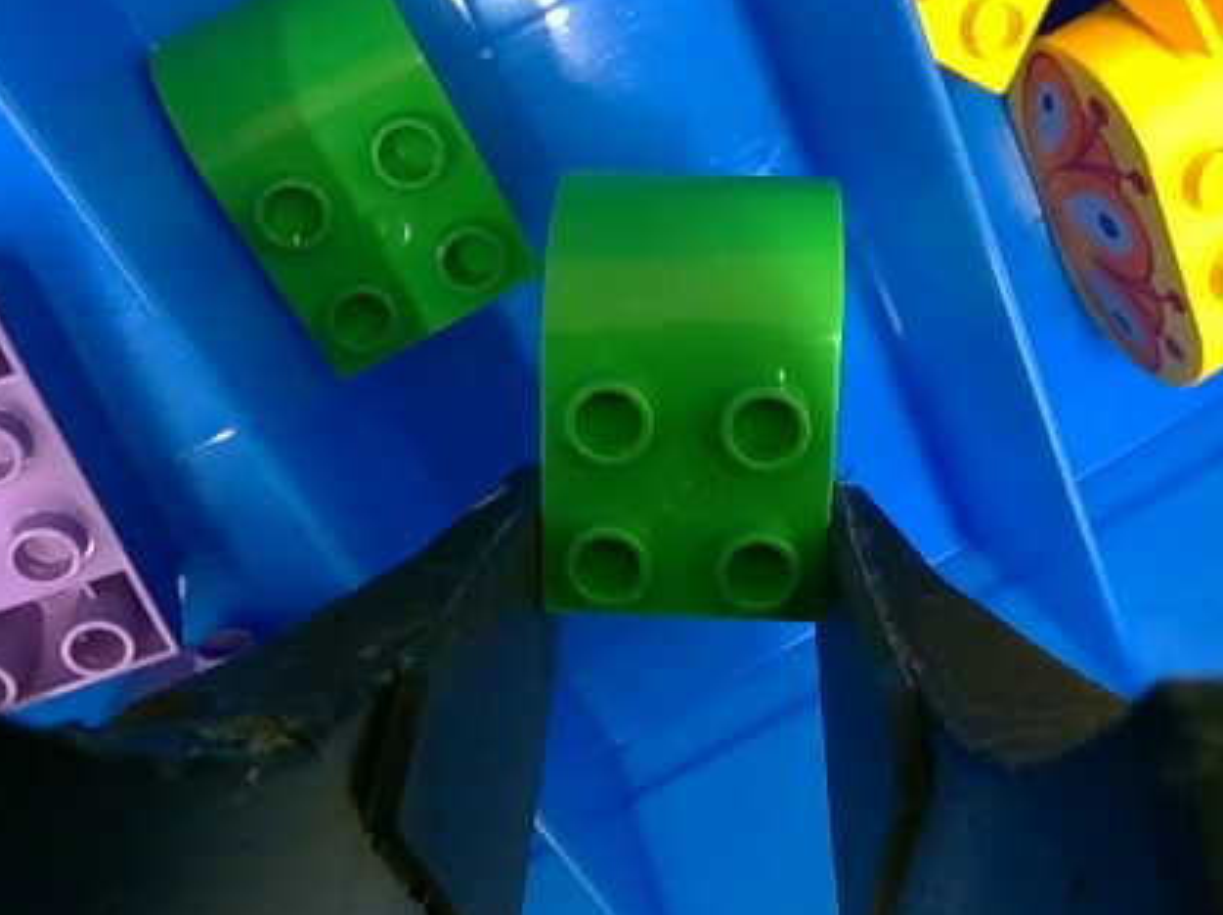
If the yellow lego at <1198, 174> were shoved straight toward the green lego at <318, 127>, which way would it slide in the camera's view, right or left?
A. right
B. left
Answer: B
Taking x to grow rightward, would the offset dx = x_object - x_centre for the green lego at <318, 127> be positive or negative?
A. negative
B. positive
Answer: A
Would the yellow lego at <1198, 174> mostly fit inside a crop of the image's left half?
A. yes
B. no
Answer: B
